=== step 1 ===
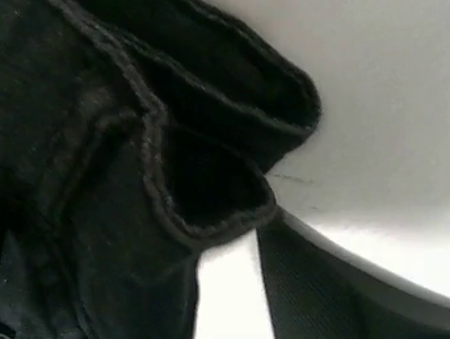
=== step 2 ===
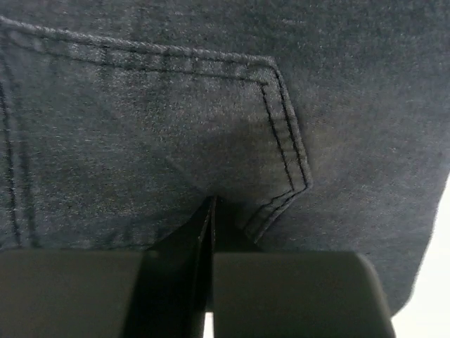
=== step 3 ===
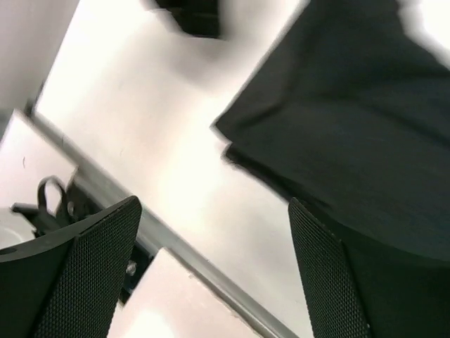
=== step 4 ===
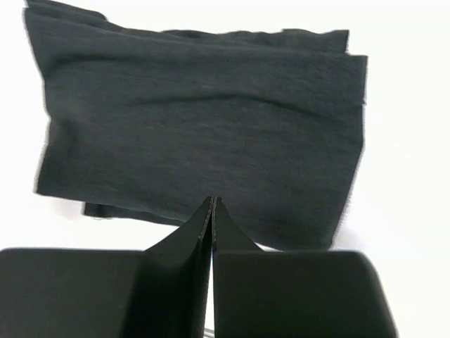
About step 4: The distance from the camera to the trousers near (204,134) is 258 millimetres.
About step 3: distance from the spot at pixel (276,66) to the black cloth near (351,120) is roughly 108 millimetres
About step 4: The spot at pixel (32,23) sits 256 millimetres from the camera.
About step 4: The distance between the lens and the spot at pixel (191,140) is 262 millimetres.
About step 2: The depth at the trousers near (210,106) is 113 millimetres.
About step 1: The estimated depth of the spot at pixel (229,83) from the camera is 105 millimetres.
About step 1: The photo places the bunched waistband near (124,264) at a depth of 108 millimetres.
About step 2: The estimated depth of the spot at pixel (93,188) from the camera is 119 millimetres.
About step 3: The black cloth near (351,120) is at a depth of 295 millimetres.
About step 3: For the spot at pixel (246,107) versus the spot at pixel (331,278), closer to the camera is the spot at pixel (331,278).
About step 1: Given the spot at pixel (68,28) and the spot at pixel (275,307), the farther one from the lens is the spot at pixel (275,307).
